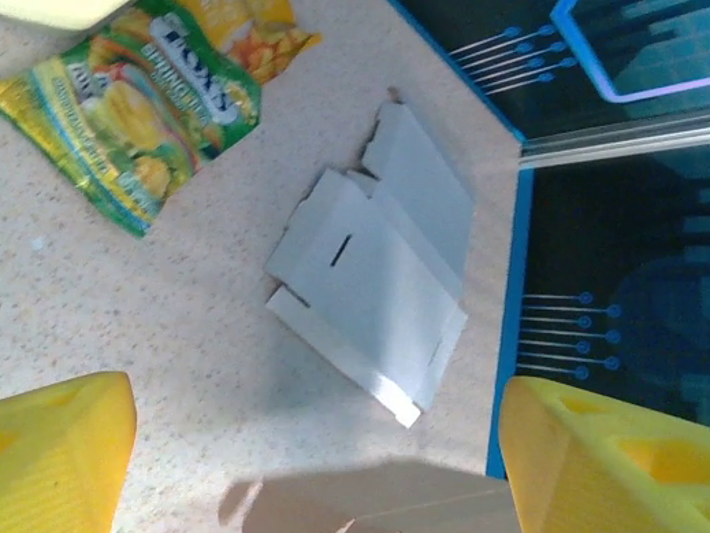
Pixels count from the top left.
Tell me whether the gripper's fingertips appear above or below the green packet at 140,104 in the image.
Below.
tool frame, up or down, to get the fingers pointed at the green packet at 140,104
Down.
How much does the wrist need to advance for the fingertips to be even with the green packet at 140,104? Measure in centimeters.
About 29.4cm.
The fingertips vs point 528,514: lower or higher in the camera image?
Higher.
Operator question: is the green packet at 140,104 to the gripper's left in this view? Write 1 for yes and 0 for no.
1
